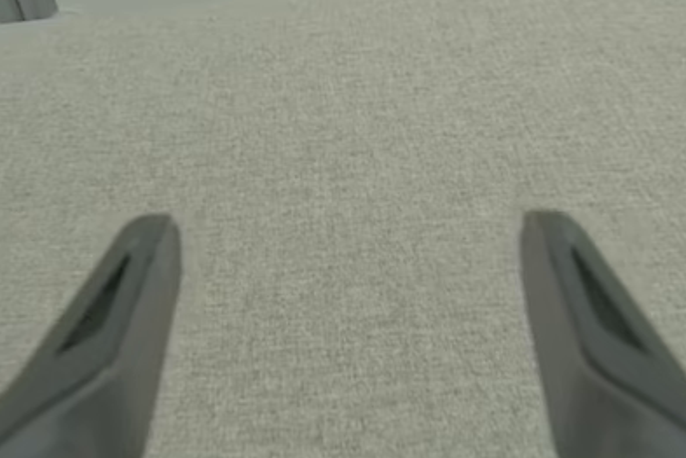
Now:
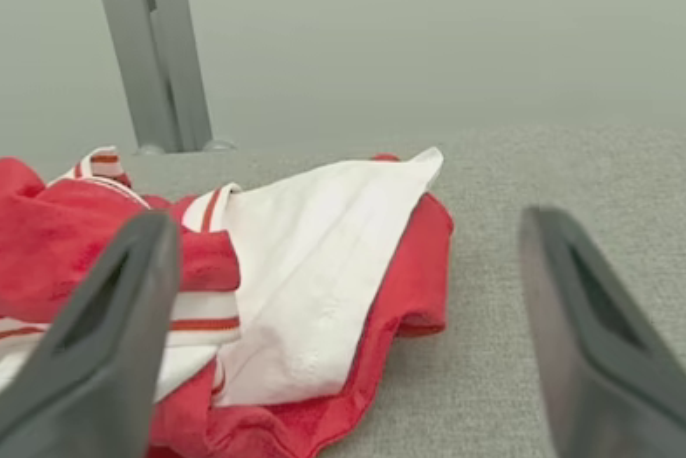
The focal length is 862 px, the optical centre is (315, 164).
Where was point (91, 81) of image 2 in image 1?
out of view
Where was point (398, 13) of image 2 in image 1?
out of view
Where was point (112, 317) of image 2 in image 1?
on the gripper
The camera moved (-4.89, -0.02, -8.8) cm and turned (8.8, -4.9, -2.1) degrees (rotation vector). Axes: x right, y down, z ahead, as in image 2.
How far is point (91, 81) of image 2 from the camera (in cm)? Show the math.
In image 1: out of view, so can't triangulate
Depth: about 82.4 cm
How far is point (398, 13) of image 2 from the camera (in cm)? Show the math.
In image 1: out of view, so can't triangulate
Depth: about 77.6 cm
